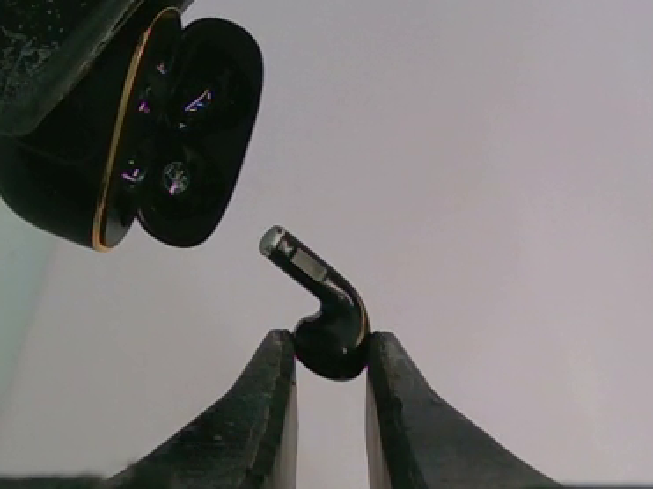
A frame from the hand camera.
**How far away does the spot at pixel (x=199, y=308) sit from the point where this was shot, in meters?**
approx. 0.746 meters

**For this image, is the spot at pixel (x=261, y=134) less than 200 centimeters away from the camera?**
yes

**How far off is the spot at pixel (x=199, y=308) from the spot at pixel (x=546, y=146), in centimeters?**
approx. 38.9 centimeters

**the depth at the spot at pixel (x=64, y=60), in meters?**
approx. 0.136 meters

